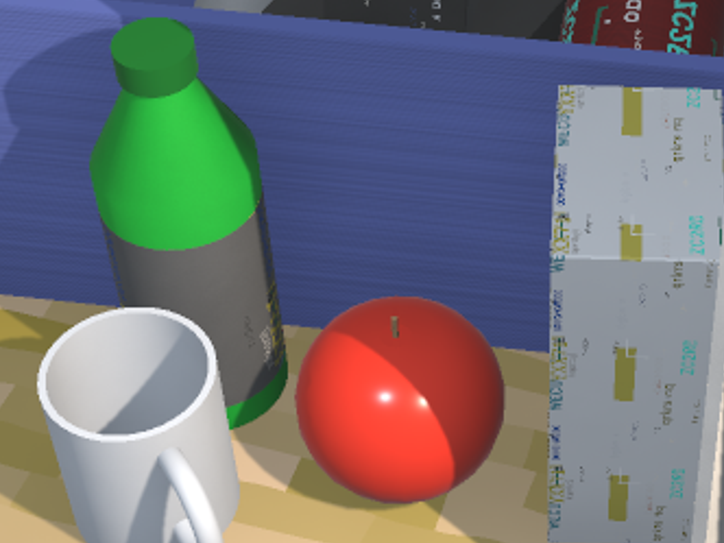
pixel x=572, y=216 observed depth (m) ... 0.672
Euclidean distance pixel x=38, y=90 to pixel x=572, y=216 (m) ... 0.243
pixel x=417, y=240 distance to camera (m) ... 0.816
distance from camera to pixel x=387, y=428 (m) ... 0.747
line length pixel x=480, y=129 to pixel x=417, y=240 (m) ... 0.072
